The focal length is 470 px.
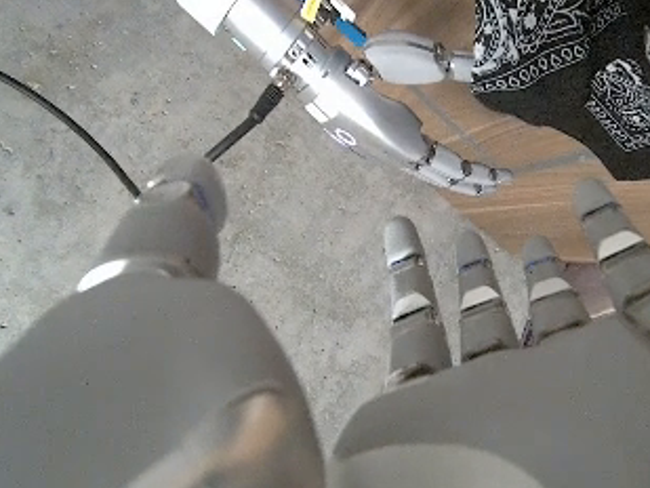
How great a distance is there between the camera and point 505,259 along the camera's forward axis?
962mm

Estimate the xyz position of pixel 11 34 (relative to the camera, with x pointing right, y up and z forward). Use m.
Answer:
(-0.428, 0.272, 0.769)

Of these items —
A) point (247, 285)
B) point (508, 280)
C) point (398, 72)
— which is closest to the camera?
point (398, 72)

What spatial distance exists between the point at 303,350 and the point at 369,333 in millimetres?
122

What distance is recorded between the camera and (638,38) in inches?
10.29

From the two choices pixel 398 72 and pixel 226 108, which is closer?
pixel 398 72

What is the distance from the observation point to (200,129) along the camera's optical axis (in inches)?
32.48

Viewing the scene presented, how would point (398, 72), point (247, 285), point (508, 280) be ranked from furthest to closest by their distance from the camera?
point (508, 280) > point (247, 285) > point (398, 72)

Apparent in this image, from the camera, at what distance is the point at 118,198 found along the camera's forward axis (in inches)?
31.52

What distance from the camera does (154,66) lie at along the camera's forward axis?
32.01 inches

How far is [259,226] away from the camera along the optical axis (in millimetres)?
834

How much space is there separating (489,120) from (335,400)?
526 millimetres

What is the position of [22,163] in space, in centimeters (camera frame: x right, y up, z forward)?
(-41.6, 10.6, 77.2)

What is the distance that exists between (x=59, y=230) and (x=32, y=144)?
0.389ft

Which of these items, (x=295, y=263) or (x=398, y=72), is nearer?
(x=398, y=72)

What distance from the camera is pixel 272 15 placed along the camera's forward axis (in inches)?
14.37

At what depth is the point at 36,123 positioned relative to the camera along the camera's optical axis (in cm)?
78.0

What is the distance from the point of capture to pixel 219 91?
836 mm

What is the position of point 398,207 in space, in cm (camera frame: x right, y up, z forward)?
(14.8, 6.6, 90.1)

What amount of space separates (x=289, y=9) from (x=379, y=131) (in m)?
0.11

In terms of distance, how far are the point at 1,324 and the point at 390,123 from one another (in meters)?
0.65

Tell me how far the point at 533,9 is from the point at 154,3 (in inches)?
27.27

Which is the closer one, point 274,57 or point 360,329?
point 274,57
